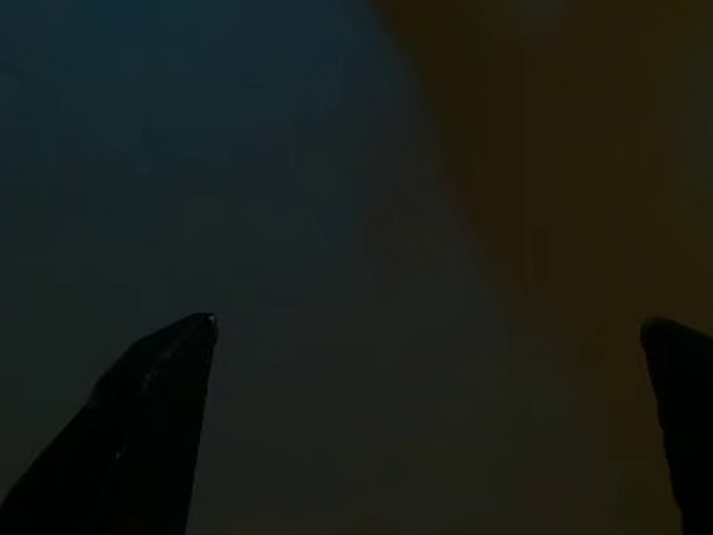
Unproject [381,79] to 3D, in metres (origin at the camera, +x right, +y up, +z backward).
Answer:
(0.008, 0.063, -0.248)

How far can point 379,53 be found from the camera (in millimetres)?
246

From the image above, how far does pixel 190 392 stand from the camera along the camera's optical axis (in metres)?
0.101

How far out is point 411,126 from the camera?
25.3 centimetres

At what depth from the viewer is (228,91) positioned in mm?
242

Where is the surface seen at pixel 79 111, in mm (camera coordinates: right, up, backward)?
(-88, 49, -236)

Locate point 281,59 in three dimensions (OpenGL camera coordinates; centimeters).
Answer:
(-2.5, 6.8, -24.2)

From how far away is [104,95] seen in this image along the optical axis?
0.773ft

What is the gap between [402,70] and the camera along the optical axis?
0.248 meters

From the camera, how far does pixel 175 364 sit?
95mm

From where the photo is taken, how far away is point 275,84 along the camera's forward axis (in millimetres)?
244

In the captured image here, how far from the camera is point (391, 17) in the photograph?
243mm
